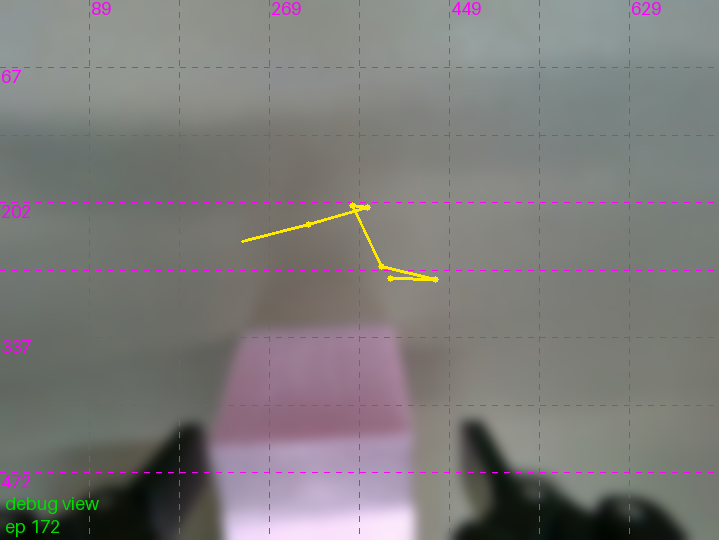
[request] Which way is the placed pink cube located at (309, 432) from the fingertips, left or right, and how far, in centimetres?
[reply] left 0.4 centimetres
